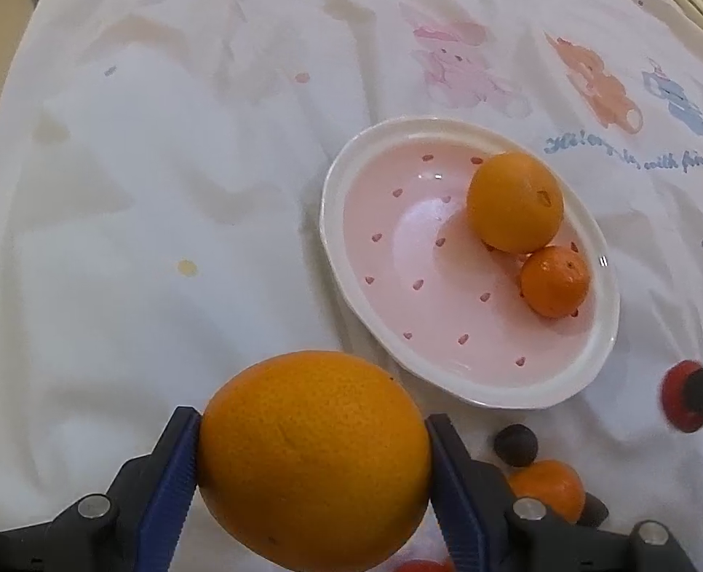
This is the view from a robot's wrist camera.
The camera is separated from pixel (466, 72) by 356 mm.
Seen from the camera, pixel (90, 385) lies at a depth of 173 mm.
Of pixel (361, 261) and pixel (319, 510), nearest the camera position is pixel (319, 510).
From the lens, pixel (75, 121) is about 236 mm away.
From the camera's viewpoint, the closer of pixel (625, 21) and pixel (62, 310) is pixel (62, 310).
